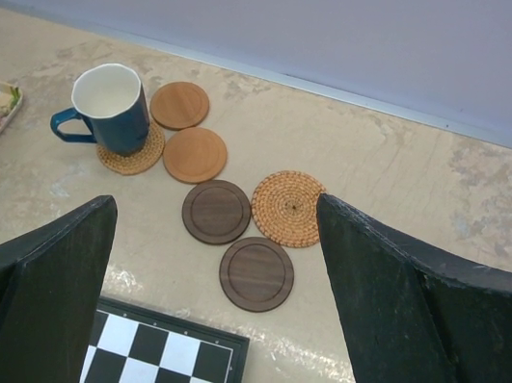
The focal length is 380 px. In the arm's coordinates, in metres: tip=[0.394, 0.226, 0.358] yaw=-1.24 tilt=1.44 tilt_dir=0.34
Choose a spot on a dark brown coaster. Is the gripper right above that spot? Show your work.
Dark brown coaster: pixel (256, 272)
Where the gripper would land: (224, 330)
Offset right in the image: about 0.040 m
Offset up in the image: about 0.064 m
Image right, in the arm's axes = (cos(yaw), sin(yaw)) = (cos(-1.24), sin(-1.24)) = (0.325, -0.946)
Image up, in the arm's axes = (-sin(yaw), cos(yaw)) = (0.946, 0.325)
Move = offset right * image right + offset up * image up = 0.040 * (0.325, -0.946) + 0.064 * (0.946, 0.325) = (0.074, -0.017) m
Goal = tip + move = (0.394, 0.226) + (0.074, -0.017) = (0.468, 0.209) m
Length of the move = sqrt(0.074^2 + (-0.017)^2) = 0.076 m
Lined up (within 0.02 m)? 0.076 >= 0.02, so no
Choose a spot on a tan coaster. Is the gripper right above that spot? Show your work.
Tan coaster: pixel (139, 162)
Where the gripper would land: (224, 330)
Offset right in the image: about -0.118 m
Offset up in the image: about 0.216 m
Image right, in the arm's axes = (cos(yaw), sin(yaw)) = (cos(-1.24), sin(-1.24)) = (0.325, -0.946)
Image up, in the arm's axes = (-sin(yaw), cos(yaw)) = (0.946, 0.325)
Move = offset right * image right + offset up * image up = -0.118 * (0.325, -0.946) + 0.216 * (0.946, 0.325) = (0.166, 0.182) m
Goal = tip + move = (0.394, 0.226) + (0.166, 0.182) = (0.560, 0.408) m
Length of the move = sqrt(0.166^2 + 0.182^2) = 0.246 m
Lined up (within 0.02 m)? 0.246 >= 0.02, so no
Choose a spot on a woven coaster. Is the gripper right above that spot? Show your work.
Woven coaster: pixel (284, 199)
Where the gripper would land: (224, 330)
Offset right in the image: about 0.082 m
Offset up in the image: about 0.160 m
Image right, in the arm's axes = (cos(yaw), sin(yaw)) = (cos(-1.24), sin(-1.24)) = (0.325, -0.946)
Image up, in the arm's axes = (-sin(yaw), cos(yaw)) = (0.946, 0.325)
Move = offset right * image right + offset up * image up = 0.082 * (0.325, -0.946) + 0.160 * (0.946, 0.325) = (0.178, -0.026) m
Goal = tip + move = (0.394, 0.226) + (0.178, -0.026) = (0.572, 0.200) m
Length of the move = sqrt(0.178^2 + (-0.026)^2) = 0.180 m
Lined up (within 0.02 m)? 0.180 >= 0.02, so no
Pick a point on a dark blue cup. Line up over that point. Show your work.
Dark blue cup: pixel (109, 101)
Where the gripper would land: (224, 330)
Offset right in the image: about -0.145 m
Offset up in the image: about 0.257 m
Image right, in the arm's axes = (cos(yaw), sin(yaw)) = (cos(-1.24), sin(-1.24)) = (0.325, -0.946)
Image up, in the arm's axes = (-sin(yaw), cos(yaw)) = (0.946, 0.325)
Move = offset right * image right + offset up * image up = -0.145 * (0.325, -0.946) + 0.257 * (0.946, 0.325) = (0.196, 0.221) m
Goal = tip + move = (0.394, 0.226) + (0.196, 0.221) = (0.590, 0.447) m
Length of the move = sqrt(0.196^2 + 0.221^2) = 0.295 m
Already lined up (within 0.02 m)? 0.295 >= 0.02, so no
